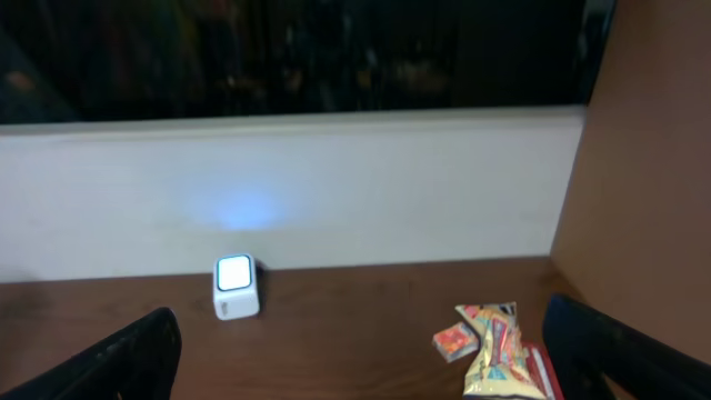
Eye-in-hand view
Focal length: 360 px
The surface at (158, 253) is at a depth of eighty-six centimetres.
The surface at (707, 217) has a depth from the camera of fifty-two centimetres.
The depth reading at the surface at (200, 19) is sixty-five centimetres.
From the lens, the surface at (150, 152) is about seventy-four centimetres away.
